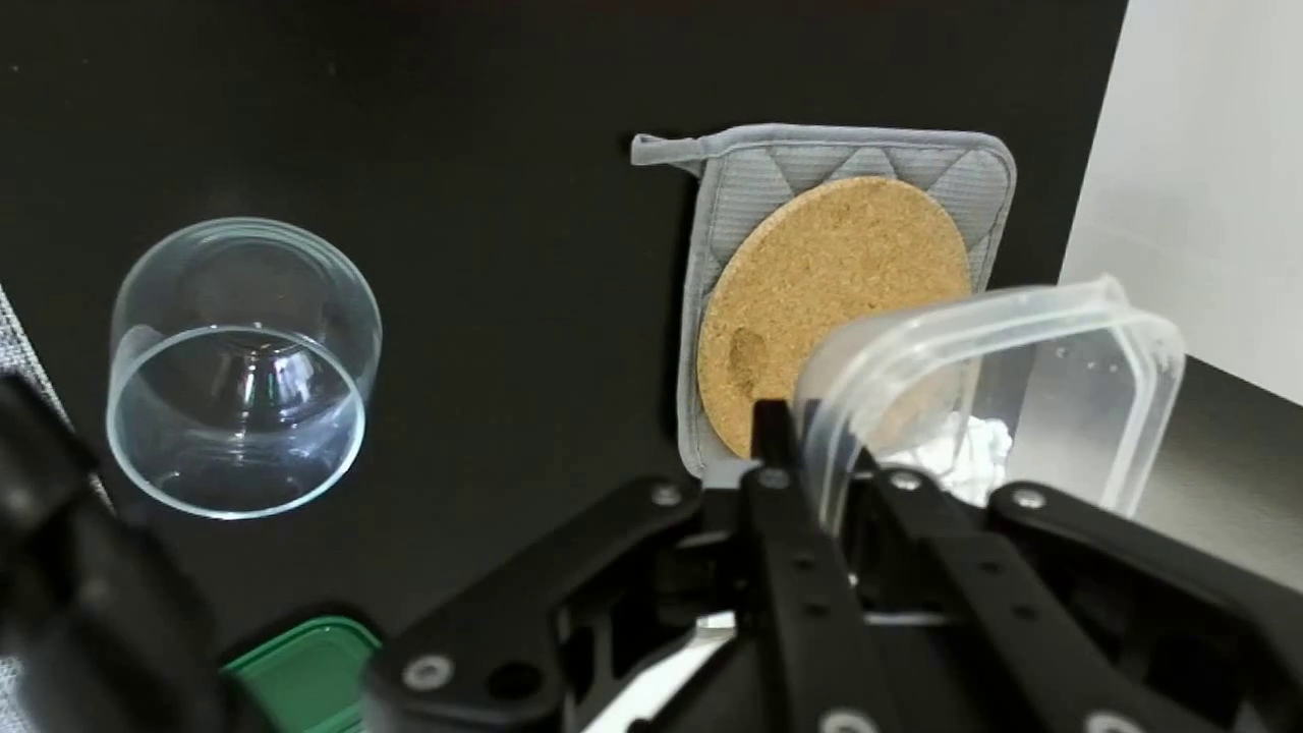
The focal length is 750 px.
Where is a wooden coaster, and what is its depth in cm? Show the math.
Location: (852, 256)
Edge pixels: (698, 379), (938, 204)
Span in pixels = sqrt((938 - 698)^2 + (379 - 204)^2) = 297 px
Actual span: about 16.6 cm
Distance = focal length * actual span / span in pixels = 750 * 16.6 / 297 = 41.9 cm
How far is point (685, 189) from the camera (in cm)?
37.5
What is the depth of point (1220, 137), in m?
0.511
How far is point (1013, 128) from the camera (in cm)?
43.4
